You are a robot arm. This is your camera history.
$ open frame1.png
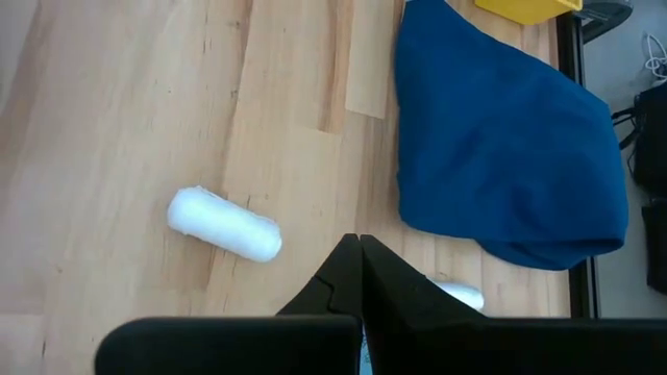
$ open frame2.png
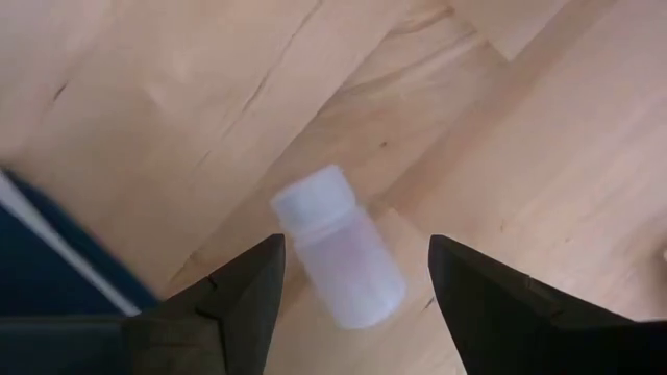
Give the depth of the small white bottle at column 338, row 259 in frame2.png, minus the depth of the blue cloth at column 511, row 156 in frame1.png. -15.1 centimeters
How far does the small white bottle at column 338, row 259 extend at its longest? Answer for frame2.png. ~6.8 centimeters
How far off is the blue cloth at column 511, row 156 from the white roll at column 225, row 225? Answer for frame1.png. ~24.0 centimeters
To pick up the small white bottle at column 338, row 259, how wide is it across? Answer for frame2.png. ~3.4 centimeters
